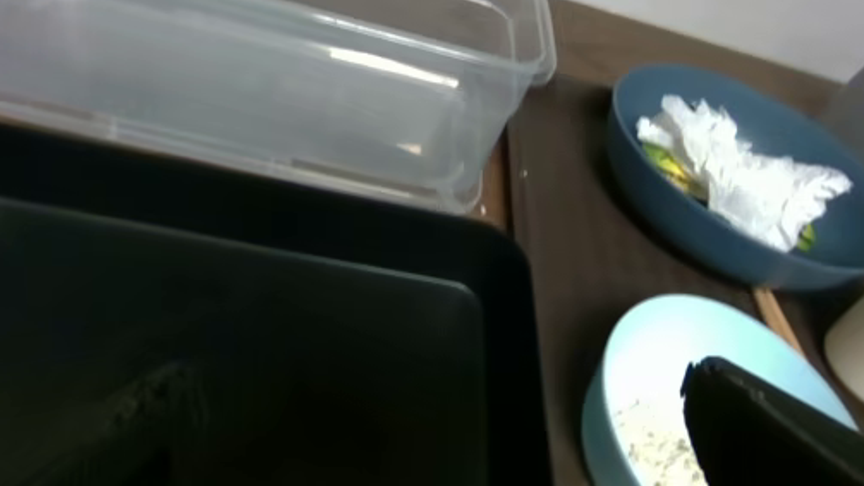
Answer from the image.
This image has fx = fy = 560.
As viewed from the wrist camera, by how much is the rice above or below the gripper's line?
Shift 14.2 cm down to line up.

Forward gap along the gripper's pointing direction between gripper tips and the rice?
Looks like 11.3 cm.

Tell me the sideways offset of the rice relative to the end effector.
About 9.9 cm to the right.

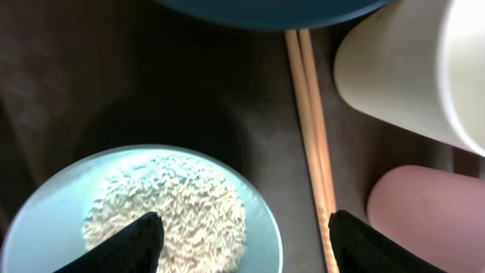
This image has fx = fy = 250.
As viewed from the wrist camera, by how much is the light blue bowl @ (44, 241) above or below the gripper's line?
Shift 2.2 cm down to line up.

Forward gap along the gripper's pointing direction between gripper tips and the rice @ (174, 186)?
Looks like 4.5 cm.

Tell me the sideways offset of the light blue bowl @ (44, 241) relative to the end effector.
About 9.3 cm to the left.

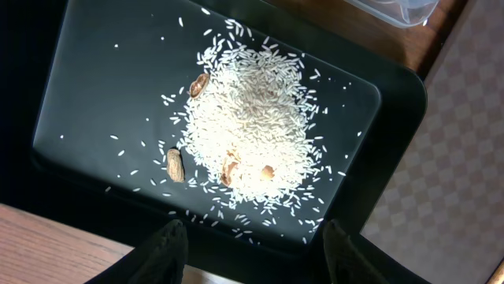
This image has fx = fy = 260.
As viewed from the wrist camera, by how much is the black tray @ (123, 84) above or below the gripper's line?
Shift 2.7 cm up to line up.

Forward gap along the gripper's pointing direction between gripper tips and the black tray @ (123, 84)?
Looks like 12.4 cm.

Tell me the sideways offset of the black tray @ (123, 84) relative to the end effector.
About 10.0 cm to the left.

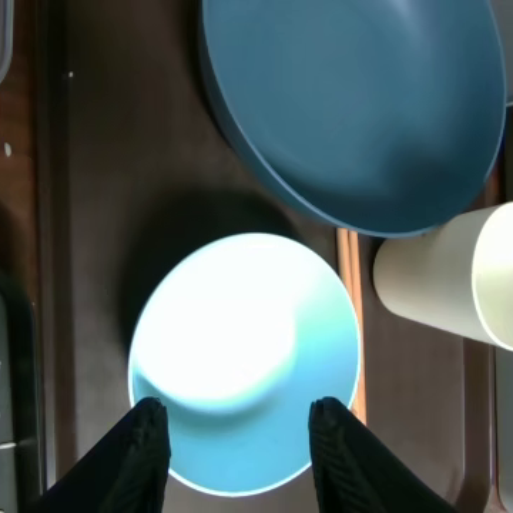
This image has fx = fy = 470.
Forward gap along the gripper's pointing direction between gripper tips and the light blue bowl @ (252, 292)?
Looks like 15.1 cm.

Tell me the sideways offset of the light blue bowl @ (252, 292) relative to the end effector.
About 1.0 cm to the right.

